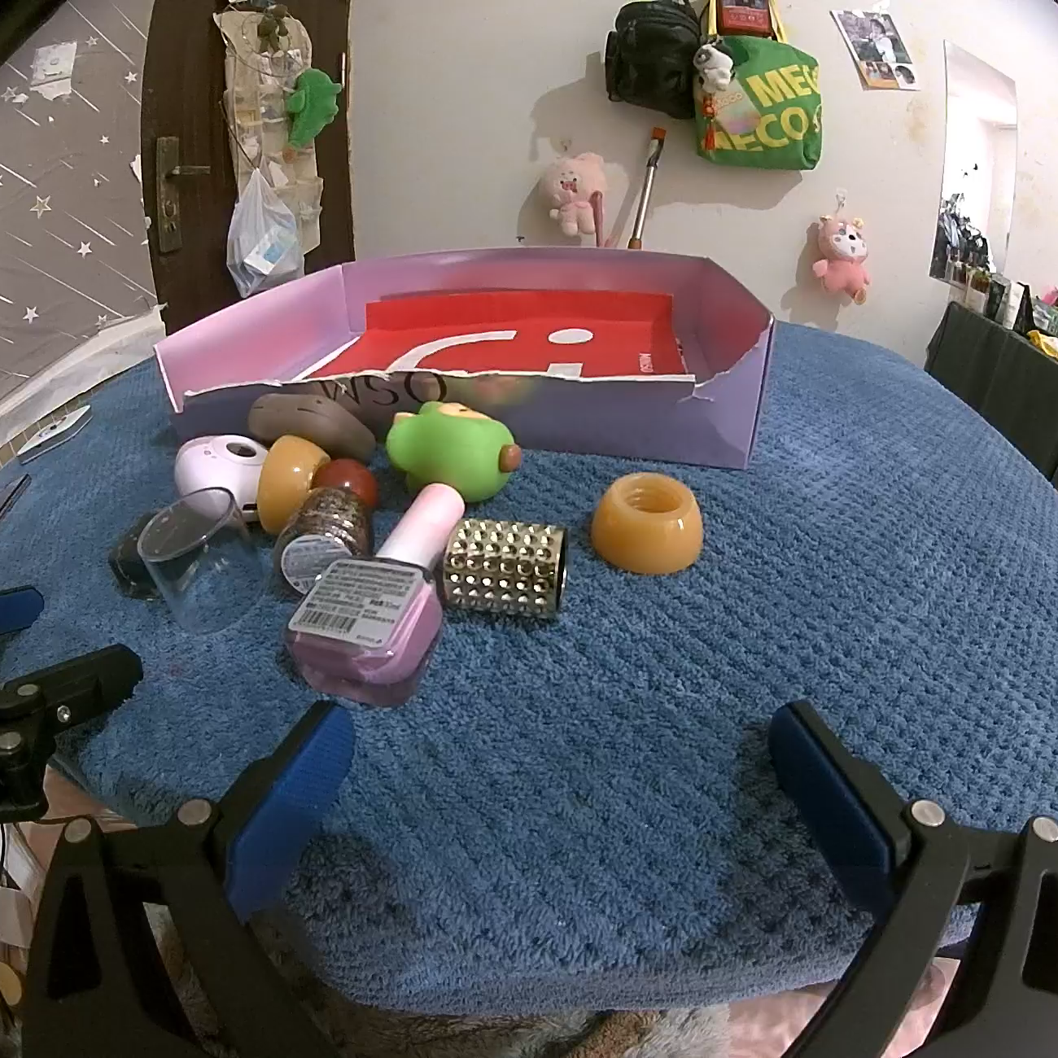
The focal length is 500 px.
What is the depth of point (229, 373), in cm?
26.0
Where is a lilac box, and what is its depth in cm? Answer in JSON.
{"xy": [723, 424], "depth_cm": 18.7}
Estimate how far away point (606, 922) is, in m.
0.078
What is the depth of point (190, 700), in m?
0.111
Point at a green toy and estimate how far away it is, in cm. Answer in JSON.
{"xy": [447, 452], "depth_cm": 15.7}
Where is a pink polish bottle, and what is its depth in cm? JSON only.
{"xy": [373, 627], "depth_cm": 11.0}
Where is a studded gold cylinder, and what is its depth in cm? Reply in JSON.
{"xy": [505, 566], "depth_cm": 12.9}
